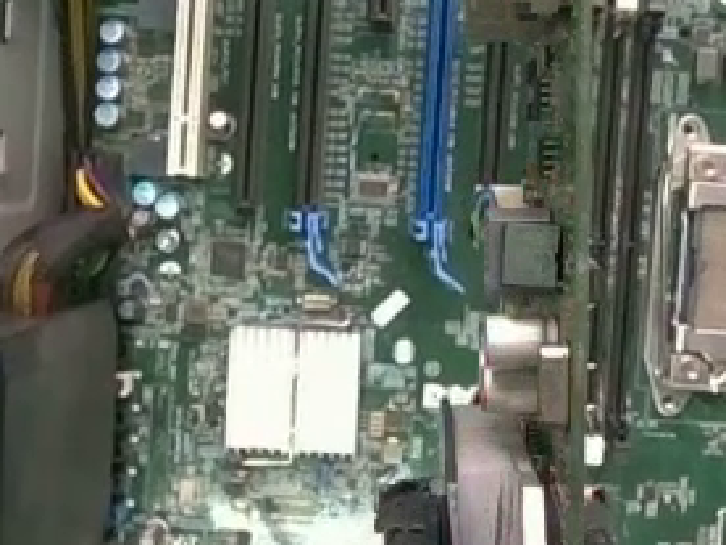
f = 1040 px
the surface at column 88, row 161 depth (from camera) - 330 mm
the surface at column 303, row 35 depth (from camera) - 345 mm
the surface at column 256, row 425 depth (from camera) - 353 mm
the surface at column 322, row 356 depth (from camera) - 352 mm
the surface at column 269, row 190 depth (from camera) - 352 mm
